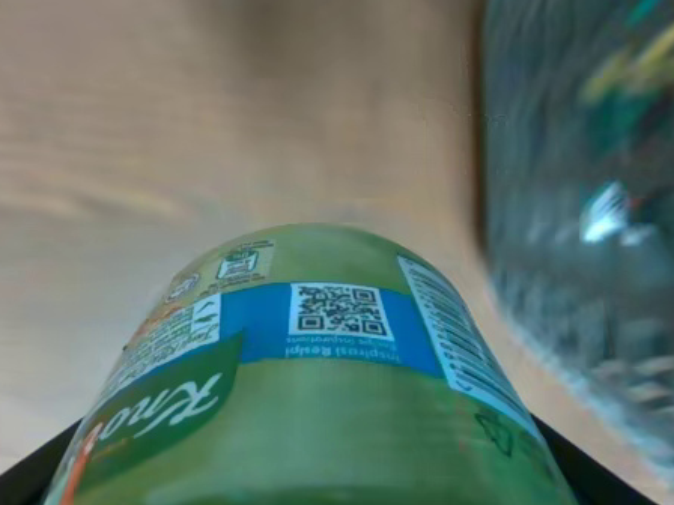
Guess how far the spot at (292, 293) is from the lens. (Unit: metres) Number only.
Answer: 0.077
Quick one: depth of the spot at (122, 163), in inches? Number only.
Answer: 10.5
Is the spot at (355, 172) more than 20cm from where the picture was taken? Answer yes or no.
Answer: yes
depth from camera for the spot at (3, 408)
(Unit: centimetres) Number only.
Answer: 27.0
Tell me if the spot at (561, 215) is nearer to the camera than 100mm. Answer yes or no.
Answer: no
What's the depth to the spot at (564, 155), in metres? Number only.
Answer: 0.180
